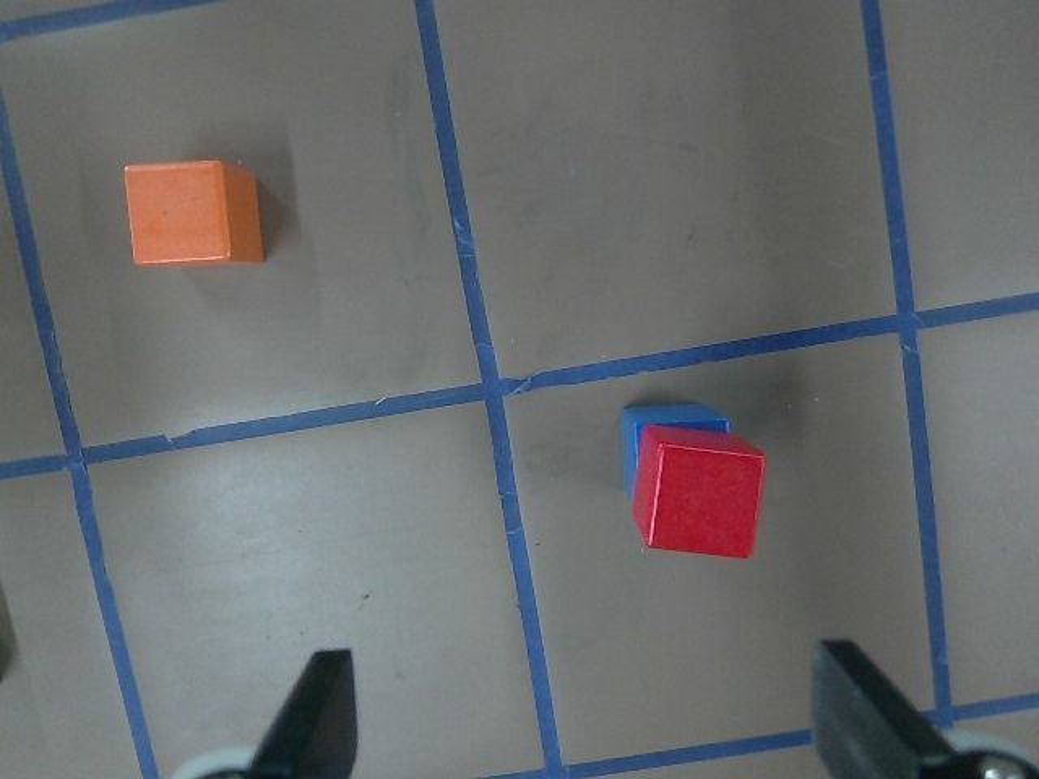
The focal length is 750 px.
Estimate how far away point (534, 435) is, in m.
0.43
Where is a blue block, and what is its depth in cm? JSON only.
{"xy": [698, 417], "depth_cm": 39.1}
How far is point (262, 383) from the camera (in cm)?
43.1
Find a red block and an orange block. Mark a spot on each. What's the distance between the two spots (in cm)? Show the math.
Red block: pixel (702, 479), depth ≈ 33.7 cm
Orange block: pixel (192, 210), depth ≈ 37.0 cm
Difference in the image plane ≈ 27.6 cm
Depth difference = 37.0 − 33.7 = 3.3 cm
Total distance = √(difference in the image plane² + depth difference²) = √(27.6² + 3.3²) = 27.8 cm
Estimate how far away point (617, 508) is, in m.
0.44
